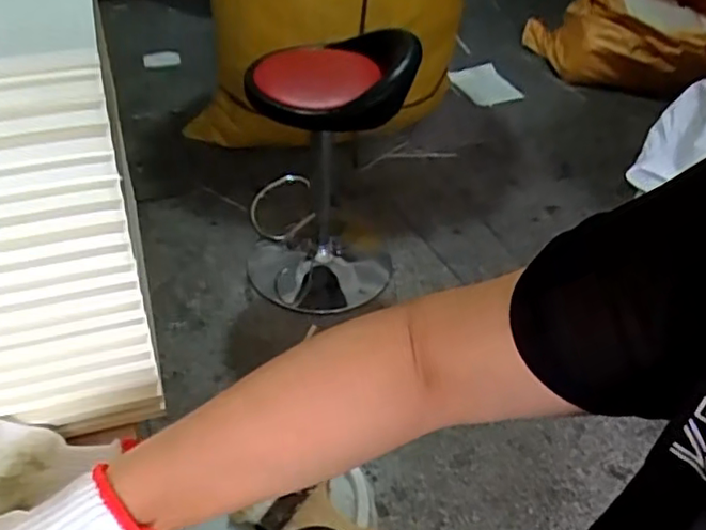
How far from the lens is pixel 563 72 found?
260.7cm

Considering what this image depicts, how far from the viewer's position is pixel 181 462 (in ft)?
1.065

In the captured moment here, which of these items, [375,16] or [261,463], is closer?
[261,463]

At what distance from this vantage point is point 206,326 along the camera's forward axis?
1.620 m

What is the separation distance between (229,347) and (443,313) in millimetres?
1271

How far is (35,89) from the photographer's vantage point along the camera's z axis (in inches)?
11.94

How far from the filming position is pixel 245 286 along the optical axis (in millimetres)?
1742

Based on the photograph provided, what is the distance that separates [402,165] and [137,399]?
6.035 ft

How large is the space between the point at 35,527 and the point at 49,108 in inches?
7.61

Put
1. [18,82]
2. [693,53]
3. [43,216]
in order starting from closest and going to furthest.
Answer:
[18,82] → [43,216] → [693,53]

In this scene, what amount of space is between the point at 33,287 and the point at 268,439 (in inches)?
6.15

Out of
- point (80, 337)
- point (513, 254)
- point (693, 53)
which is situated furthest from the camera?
point (693, 53)

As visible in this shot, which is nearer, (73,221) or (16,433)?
(73,221)

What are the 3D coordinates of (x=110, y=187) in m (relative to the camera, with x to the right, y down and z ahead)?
(-0.127, -0.040, 0.344)

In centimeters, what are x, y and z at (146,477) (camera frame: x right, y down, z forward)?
(-9.8, 10.1, 31.5)

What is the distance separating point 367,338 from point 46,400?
0.210m

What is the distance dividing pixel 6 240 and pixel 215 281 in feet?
4.512

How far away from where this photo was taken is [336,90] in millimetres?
1594

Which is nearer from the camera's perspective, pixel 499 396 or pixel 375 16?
pixel 499 396

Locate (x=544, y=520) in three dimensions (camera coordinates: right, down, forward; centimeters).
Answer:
(36.1, 48.5, 129.1)

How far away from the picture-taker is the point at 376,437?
38.4 centimetres

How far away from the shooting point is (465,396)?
1.223 ft

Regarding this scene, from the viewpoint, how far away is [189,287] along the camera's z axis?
1.694m
